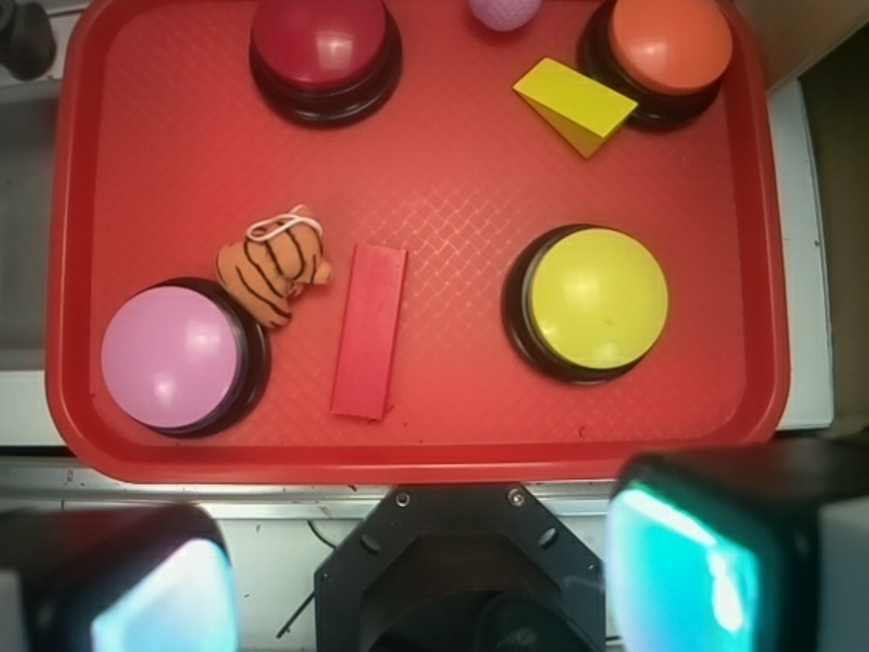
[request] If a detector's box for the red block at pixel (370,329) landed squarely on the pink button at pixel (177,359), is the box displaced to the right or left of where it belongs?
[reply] Left.
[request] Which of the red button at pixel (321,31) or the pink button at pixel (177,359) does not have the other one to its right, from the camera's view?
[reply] The red button.
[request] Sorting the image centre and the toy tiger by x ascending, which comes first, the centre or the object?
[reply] The object.
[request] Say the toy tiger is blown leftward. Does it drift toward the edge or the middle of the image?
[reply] The edge.
